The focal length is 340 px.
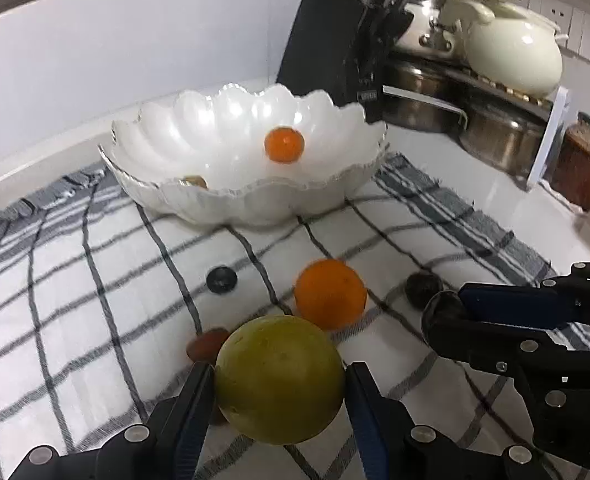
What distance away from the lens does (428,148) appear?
48.4 cm

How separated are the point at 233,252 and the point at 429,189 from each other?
0.241 m

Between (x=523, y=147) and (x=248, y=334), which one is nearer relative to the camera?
(x=248, y=334)

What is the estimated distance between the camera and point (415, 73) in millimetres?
471

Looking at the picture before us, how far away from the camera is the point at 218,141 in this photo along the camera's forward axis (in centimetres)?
41.2

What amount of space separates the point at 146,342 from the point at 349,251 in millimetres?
172

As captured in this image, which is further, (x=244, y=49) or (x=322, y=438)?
(x=244, y=49)

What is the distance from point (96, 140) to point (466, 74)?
52.5 centimetres

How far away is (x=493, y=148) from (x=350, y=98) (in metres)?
0.239

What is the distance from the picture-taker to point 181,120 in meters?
0.395

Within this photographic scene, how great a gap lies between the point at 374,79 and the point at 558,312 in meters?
0.404

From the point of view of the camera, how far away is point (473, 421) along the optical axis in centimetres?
16.5

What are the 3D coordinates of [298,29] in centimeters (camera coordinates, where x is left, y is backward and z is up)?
(-0.9, -40.7, 29.4)

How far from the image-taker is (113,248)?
26.8 centimetres

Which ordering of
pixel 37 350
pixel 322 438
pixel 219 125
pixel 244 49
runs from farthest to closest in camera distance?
pixel 244 49 → pixel 219 125 → pixel 37 350 → pixel 322 438

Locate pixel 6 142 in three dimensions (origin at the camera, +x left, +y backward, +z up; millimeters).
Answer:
(354, -297, 138)

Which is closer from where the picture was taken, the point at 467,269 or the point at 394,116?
the point at 467,269

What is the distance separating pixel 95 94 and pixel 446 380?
0.484 m

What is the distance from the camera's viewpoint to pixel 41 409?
15.0 cm

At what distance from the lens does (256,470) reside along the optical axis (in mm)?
143

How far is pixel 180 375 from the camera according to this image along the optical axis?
0.599 ft

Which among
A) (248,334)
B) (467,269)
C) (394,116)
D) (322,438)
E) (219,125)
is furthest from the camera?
(394,116)

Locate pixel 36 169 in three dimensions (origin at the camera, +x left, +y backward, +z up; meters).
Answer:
(0.323, -0.332, 0.102)
